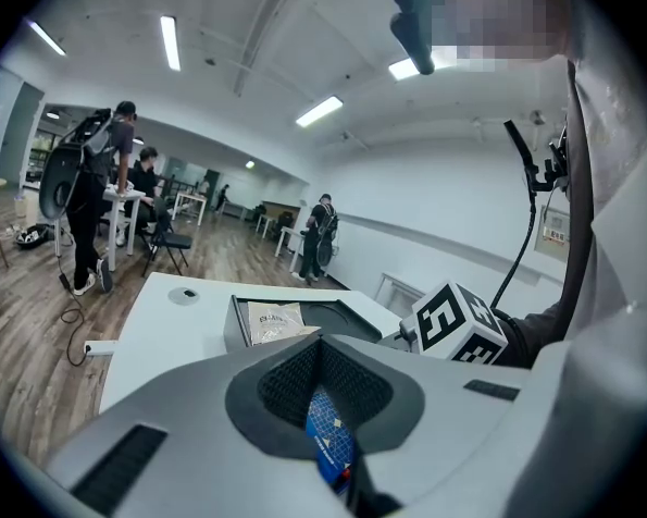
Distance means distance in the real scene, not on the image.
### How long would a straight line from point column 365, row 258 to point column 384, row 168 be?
177 centimetres

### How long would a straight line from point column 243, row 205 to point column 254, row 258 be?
322 centimetres

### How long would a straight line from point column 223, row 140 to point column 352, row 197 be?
320 centimetres

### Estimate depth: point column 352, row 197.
333 centimetres

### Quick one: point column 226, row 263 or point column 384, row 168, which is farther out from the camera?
point column 384, row 168

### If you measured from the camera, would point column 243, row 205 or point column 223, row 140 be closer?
point column 223, row 140

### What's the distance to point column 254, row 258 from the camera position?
304 centimetres

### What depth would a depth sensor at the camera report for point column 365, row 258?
299 centimetres

